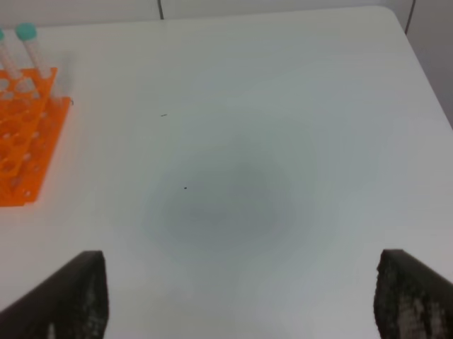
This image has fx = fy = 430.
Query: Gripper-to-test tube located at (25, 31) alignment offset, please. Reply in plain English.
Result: The move is 21.6 centimeters left and 3.8 centimeters up.
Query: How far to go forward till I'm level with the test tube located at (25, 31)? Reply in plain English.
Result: Looks like 38.6 centimeters.
